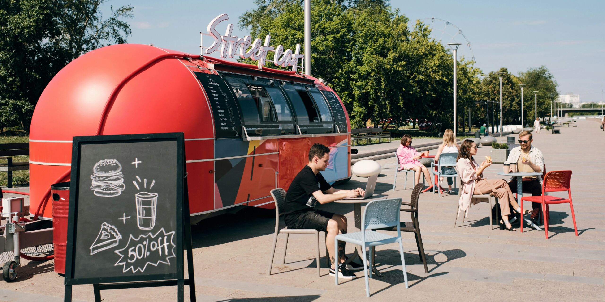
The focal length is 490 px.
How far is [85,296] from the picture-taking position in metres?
5.19

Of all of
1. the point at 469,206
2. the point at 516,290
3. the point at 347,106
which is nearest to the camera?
the point at 516,290

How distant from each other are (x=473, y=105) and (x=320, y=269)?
173 ft

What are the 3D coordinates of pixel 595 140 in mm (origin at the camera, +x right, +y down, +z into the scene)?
(22436, -787, 37469)

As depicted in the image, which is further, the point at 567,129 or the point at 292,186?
the point at 567,129

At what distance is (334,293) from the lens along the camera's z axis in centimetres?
516

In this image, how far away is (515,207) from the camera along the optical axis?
8180 mm

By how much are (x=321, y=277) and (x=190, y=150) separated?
2.73m

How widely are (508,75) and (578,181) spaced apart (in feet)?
227

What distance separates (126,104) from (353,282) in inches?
154

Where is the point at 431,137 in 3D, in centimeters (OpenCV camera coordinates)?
(1158, -124, 4397)

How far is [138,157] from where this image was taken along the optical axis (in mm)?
4406

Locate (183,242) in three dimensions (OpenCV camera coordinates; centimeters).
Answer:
(-99, 76, 406)

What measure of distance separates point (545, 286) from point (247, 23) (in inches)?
1904

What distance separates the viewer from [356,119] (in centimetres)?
3875

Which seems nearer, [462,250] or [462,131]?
[462,250]

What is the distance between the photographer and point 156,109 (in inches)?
272

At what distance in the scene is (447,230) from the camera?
8.16m

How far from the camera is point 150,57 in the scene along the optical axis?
7.34 metres

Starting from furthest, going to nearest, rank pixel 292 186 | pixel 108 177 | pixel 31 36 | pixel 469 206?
pixel 31 36 → pixel 469 206 → pixel 292 186 → pixel 108 177

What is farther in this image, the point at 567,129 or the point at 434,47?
the point at 567,129

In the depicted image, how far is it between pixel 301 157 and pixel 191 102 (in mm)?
3341

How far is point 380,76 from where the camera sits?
131 ft
